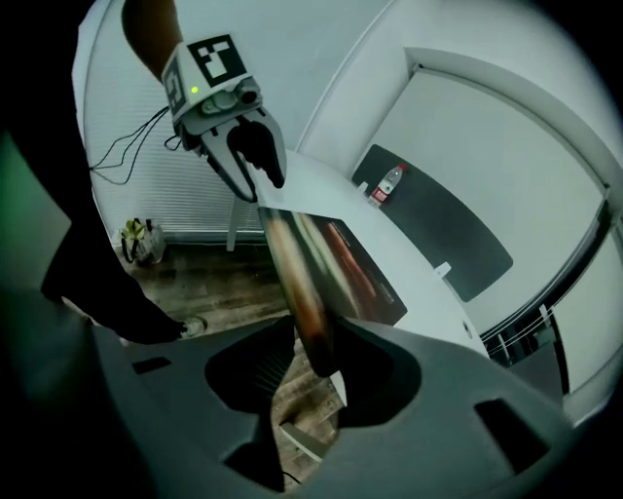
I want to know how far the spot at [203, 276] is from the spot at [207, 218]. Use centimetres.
Around 38.2 centimetres.
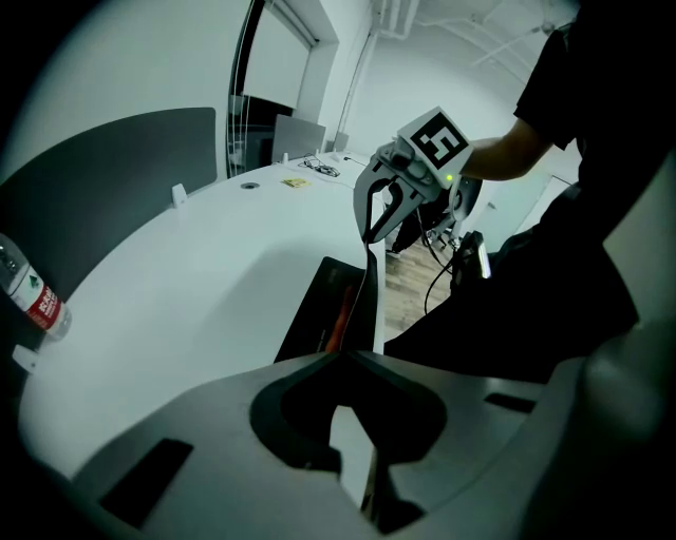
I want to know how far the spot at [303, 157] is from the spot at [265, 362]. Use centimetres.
Around 123.7 centimetres.
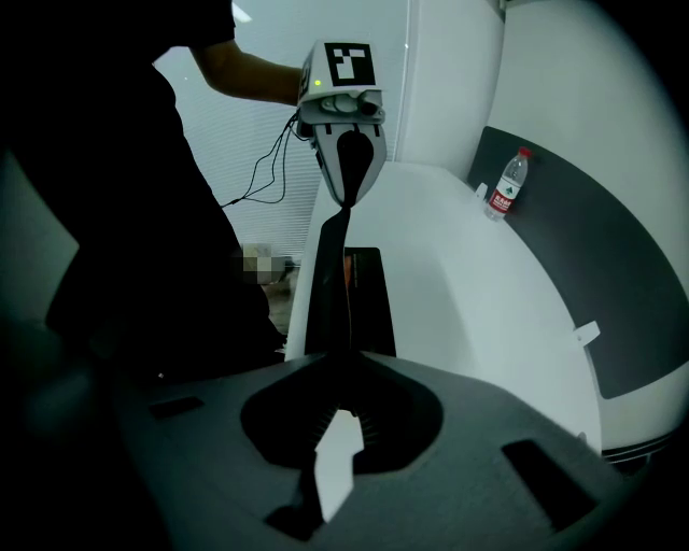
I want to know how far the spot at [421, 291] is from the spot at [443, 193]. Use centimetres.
Around 43.6 centimetres.
